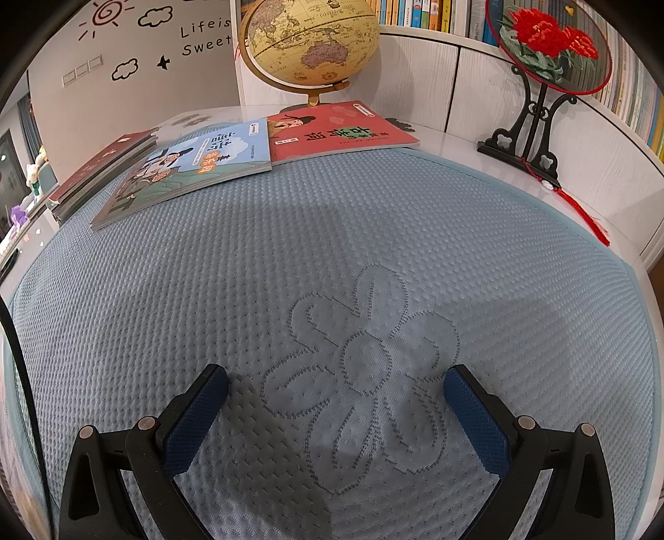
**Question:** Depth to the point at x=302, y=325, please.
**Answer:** That's 12.1 centimetres.

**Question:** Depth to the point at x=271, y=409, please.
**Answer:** That's 9.7 centimetres.

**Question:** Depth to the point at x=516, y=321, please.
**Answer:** That's 12.1 centimetres.

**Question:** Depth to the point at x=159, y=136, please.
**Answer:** That's 42.0 centimetres.

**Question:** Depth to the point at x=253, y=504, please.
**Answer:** That's 7.2 centimetres.

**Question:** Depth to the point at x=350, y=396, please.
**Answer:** That's 10.1 centimetres.

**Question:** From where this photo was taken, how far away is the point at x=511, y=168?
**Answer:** I'd say 28.2 centimetres.

